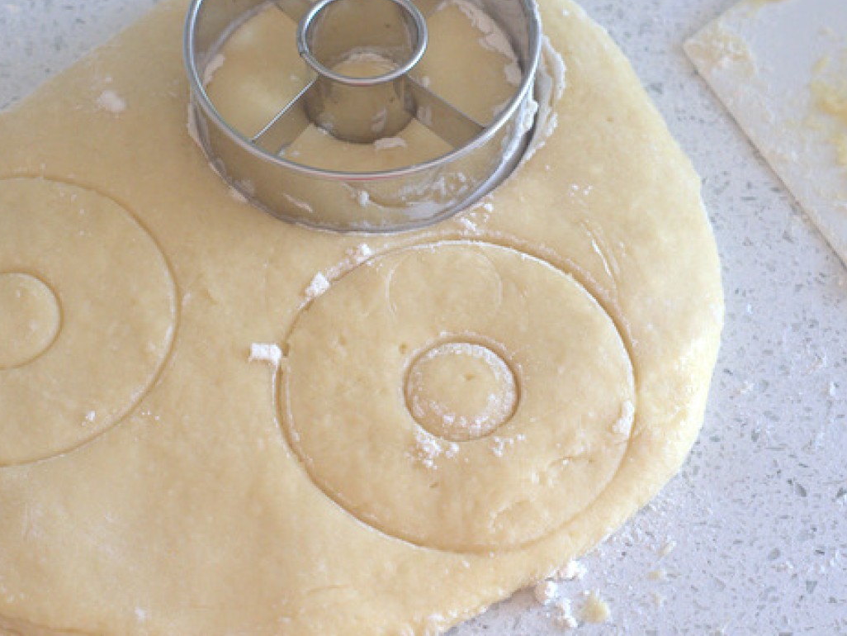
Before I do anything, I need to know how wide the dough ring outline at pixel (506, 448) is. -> 76 mm
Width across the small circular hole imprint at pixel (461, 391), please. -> 25 mm
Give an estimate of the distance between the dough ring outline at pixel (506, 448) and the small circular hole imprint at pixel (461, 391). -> 16 mm
